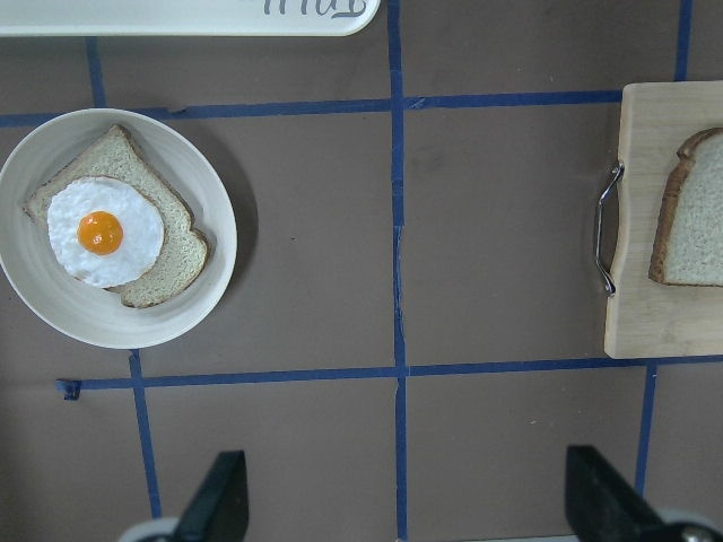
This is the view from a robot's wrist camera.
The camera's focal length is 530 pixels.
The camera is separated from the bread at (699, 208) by 43.4 centimeters.
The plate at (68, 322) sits 44.9 centimeters from the camera.
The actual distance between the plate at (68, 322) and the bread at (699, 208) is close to 54.0 centimeters.
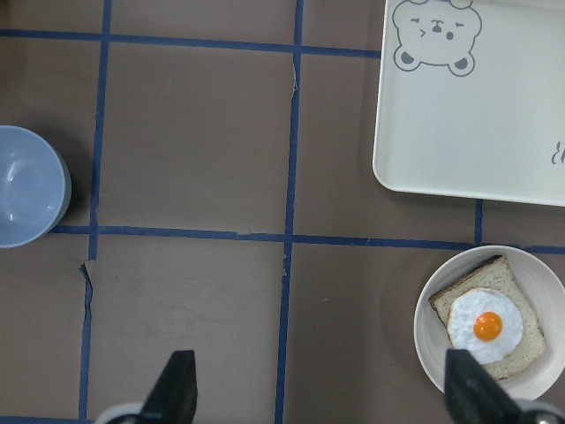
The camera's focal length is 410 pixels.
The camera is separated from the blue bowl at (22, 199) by 49.2 centimeters.
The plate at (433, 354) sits 50.2 centimeters from the camera.
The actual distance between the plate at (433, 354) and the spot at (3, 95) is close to 61.7 centimeters.
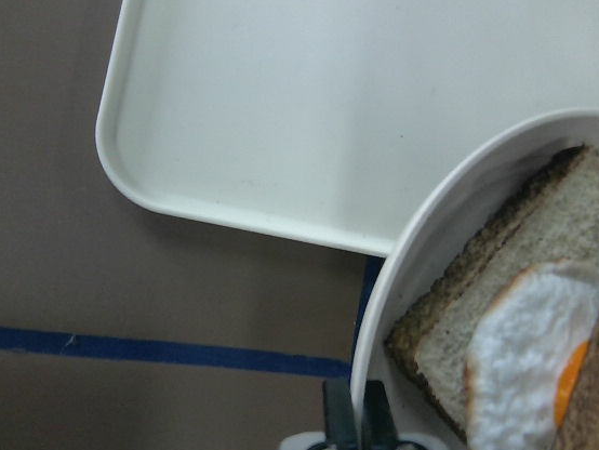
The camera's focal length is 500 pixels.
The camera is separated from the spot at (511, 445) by 15.0 centimeters.
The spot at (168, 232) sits 23.7 centimeters from the camera.
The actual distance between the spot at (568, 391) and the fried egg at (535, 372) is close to 1.2 centimeters.
